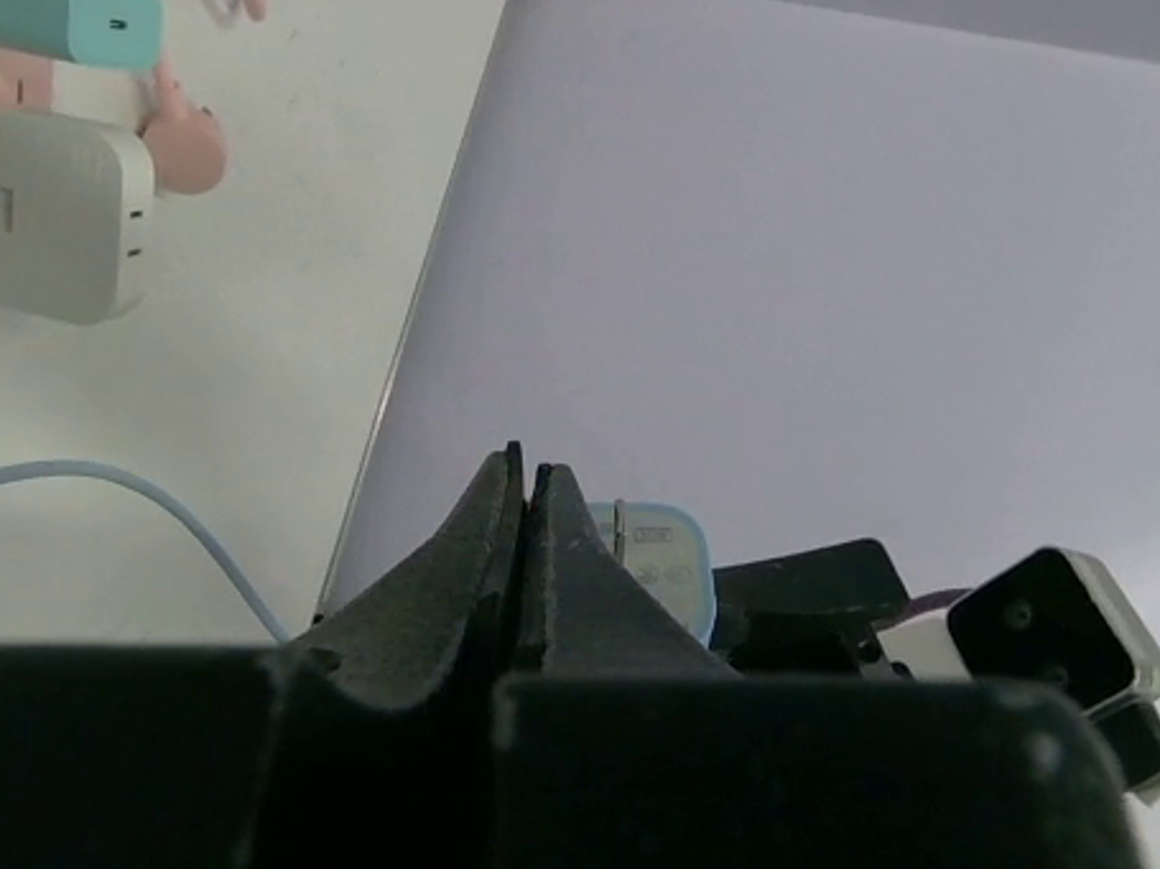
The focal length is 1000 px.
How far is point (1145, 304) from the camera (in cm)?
80.6
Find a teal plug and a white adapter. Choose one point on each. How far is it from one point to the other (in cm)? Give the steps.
Teal plug: at (31, 8), depth ≈ 29.7 cm
White adapter: at (65, 182), depth ≈ 31.3 cm
Difference across the image ≈ 4.9 cm
Depth difference = 31.3 − 29.7 = 1.6 cm
Total distance = √(difference across the image² + depth difference²) = √(4.9² + 1.6²) = 5.2 cm
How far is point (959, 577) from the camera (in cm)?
78.0
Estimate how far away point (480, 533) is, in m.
0.109
